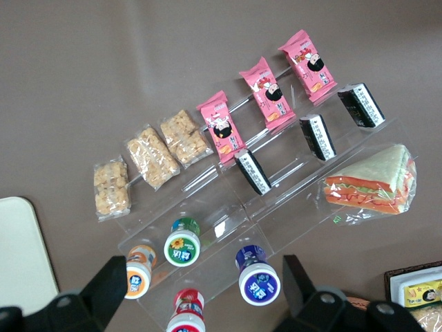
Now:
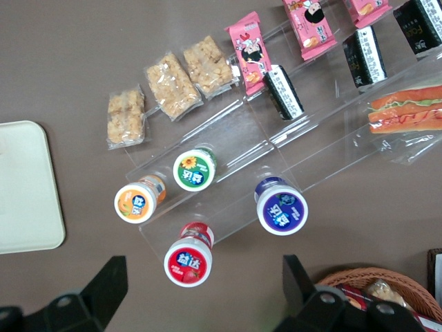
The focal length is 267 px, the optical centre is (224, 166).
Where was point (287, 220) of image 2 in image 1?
[264, 294]
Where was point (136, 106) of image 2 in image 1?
[120, 178]
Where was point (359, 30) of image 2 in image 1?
[311, 119]
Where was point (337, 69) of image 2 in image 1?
[297, 129]
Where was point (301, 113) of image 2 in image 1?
[269, 189]
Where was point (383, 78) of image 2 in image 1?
[333, 156]
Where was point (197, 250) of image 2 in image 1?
[192, 325]
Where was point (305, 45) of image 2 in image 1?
[268, 120]
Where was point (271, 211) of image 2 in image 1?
[251, 288]
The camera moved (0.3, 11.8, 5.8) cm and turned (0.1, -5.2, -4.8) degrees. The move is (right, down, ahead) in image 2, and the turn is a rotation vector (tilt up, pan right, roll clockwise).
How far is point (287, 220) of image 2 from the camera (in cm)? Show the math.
In image 1: (264, 294)
Lens distortion: small
Corrected for the turn = (264, 294) rotated by (-0.1, 5.2, 4.8) degrees = (278, 301)
Disparity in y = 301 - 220 = 81 px
Pixels from centre = 301 - 166 = 135 px
Depth = (focal length × move down - pixels from centre × move ahead) / disparity = (267 × 11.8 - 135 × 5.8) / 81 = (3150.6 - 783) / 81 = 2367.6 / 81 = 29.2 cm
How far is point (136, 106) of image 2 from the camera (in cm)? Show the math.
In image 1: (120, 178)
Lens distortion: small
Corrected for the turn = (120, 178) rotated by (-0.1, 5.2, 4.8) degrees = (146, 171)
Disparity in y = 171 - 106 = 65 px
Pixels from centre = 171 - 166 = 5 px
Depth = (focal length × move down - pixels from centre × move ahead) / disparity = (267 × 11.8 - 5 × 5.8) / 65 = (3150.6 - 29) / 65 = 3121.6 / 65 = 48.0 cm
